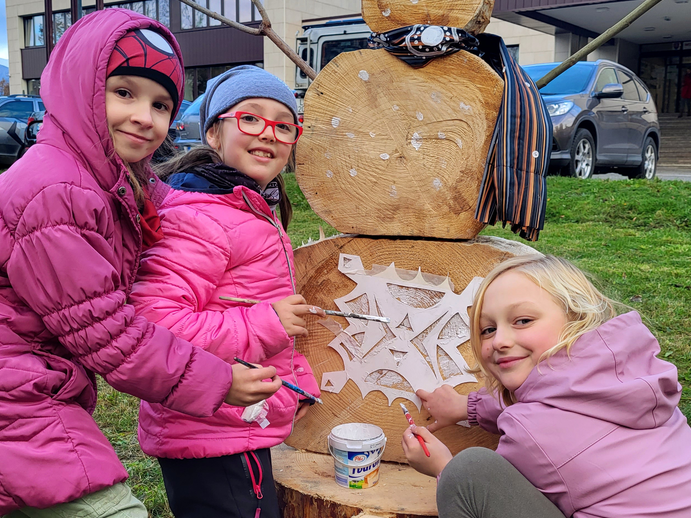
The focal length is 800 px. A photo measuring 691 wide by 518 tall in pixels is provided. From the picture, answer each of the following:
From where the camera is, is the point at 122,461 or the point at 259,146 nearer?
the point at 259,146

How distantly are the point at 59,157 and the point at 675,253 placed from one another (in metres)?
5.69

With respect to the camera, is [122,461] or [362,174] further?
[122,461]

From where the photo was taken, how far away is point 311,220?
8114 mm

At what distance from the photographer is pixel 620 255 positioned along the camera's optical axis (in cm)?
631

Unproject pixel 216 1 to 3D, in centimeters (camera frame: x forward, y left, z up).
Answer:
(3249, 519, 1035)

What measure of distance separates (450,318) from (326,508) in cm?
66

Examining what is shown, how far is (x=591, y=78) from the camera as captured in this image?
31.2 feet

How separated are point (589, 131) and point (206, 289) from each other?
851 centimetres

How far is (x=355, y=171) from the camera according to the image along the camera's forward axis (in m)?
2.41

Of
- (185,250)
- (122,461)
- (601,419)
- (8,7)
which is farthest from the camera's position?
(8,7)

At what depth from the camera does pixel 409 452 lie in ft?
6.54

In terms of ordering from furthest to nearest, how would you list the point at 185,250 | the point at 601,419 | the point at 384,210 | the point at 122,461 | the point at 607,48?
the point at 607,48
the point at 122,461
the point at 384,210
the point at 185,250
the point at 601,419

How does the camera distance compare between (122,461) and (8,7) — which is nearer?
(122,461)

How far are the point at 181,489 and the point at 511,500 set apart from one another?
2.88ft

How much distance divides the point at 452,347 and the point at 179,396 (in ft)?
3.13

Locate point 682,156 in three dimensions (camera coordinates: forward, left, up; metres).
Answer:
(21.08, -8.75, 2.67)

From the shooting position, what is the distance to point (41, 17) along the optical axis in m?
37.4

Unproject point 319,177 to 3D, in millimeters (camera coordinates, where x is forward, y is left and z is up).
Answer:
(2448, 80, 248)

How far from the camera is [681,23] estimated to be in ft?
71.3

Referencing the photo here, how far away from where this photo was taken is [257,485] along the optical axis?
6.62 ft

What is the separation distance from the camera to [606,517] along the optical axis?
154 cm

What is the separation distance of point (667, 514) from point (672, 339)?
2.96 m
